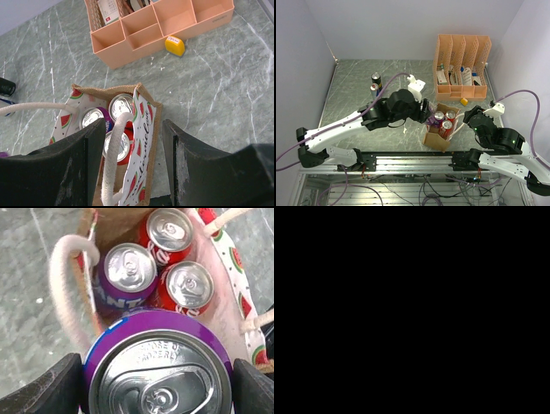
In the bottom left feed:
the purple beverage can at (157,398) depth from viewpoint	12.7 centimeters
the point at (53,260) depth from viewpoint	22.2 centimeters
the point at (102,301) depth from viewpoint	38.3 centimeters
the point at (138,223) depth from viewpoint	39.4 centimeters
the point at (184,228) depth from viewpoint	38.4 centimeters
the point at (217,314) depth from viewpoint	37.5 centimeters
